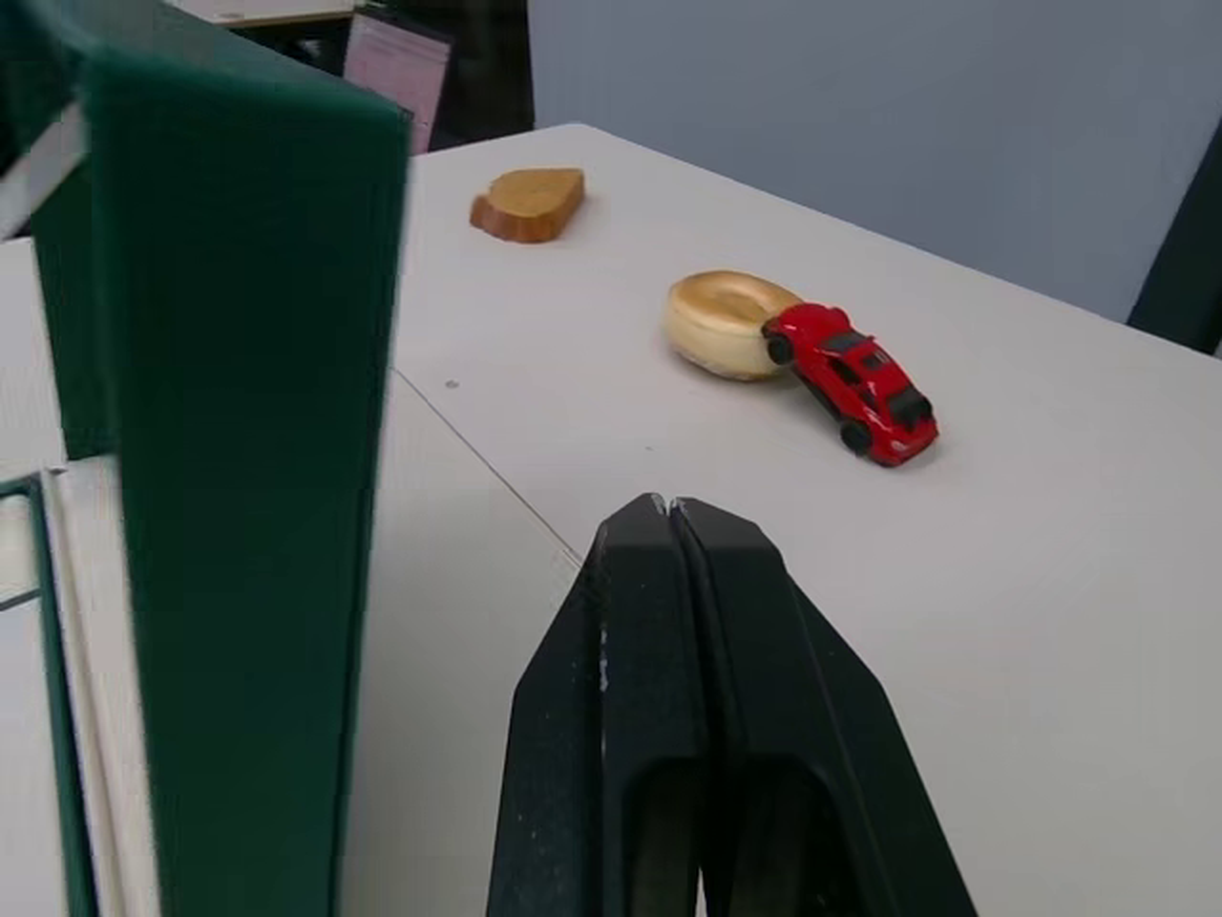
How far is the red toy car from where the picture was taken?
I'd say 0.341 metres.

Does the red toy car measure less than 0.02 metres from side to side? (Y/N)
N

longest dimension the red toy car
I'd guess 0.090 metres.

